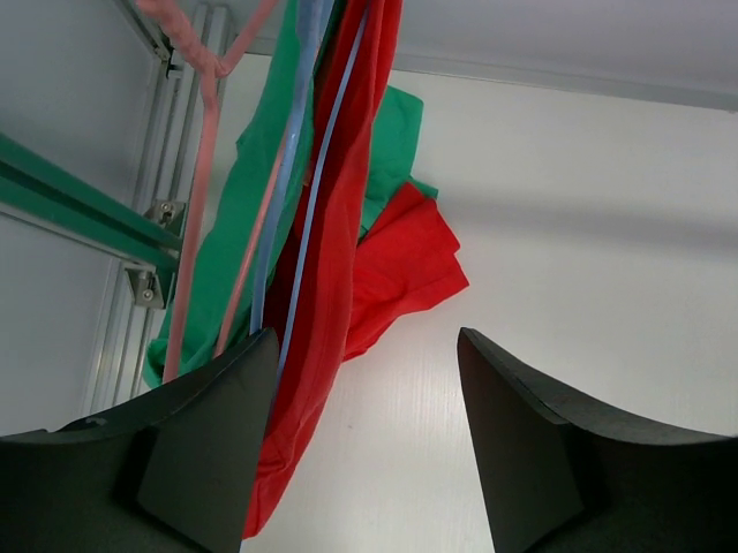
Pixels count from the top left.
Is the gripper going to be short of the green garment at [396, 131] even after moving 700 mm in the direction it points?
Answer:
No
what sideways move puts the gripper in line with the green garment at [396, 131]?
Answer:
Right 3 cm
